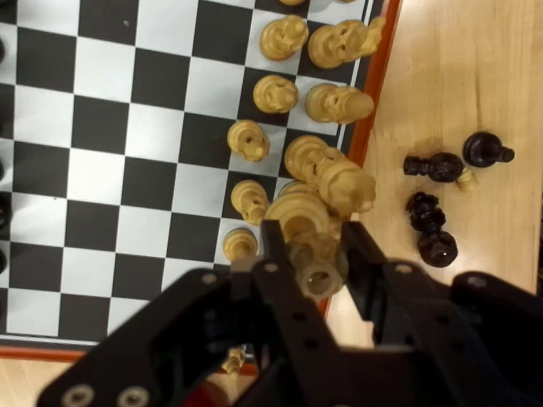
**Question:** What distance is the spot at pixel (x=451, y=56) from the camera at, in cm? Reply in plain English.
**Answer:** The distance between the lens and the spot at pixel (x=451, y=56) is 36.0cm.

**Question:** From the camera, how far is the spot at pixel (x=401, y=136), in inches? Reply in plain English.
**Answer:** The spot at pixel (x=401, y=136) is at a depth of 14.5in.

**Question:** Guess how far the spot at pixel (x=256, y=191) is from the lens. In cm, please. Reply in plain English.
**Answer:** The spot at pixel (x=256, y=191) appears at a camera distance of 32.5cm.

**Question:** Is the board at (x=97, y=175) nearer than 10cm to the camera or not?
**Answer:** no

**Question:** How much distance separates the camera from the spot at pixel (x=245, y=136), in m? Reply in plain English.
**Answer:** Looking through the camera, the spot at pixel (x=245, y=136) is about 0.284m away.

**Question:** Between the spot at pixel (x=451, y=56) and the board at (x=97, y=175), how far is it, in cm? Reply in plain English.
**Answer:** Straight-line distance, the board at (x=97, y=175) to the spot at pixel (x=451, y=56): 30.2cm.

